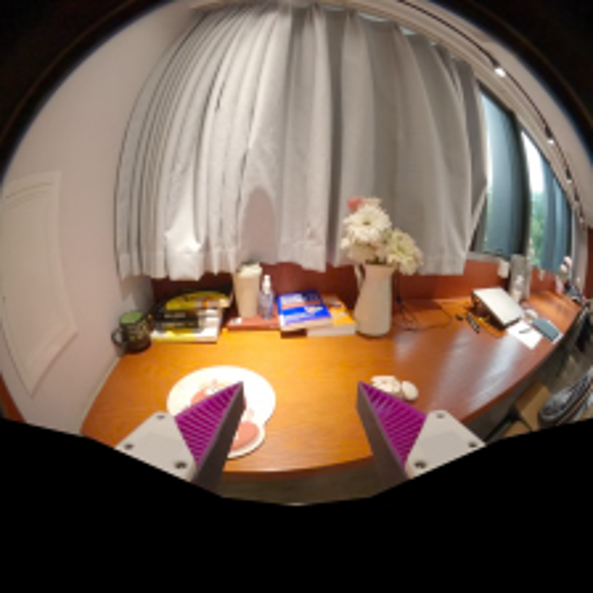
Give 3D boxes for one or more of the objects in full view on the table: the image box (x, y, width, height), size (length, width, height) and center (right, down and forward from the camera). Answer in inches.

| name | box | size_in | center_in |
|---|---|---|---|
| white computer mouse | [402, 381, 16, 21] | [1.6, 1.1, 1.2] | [9.5, 8.3, 16.4] |

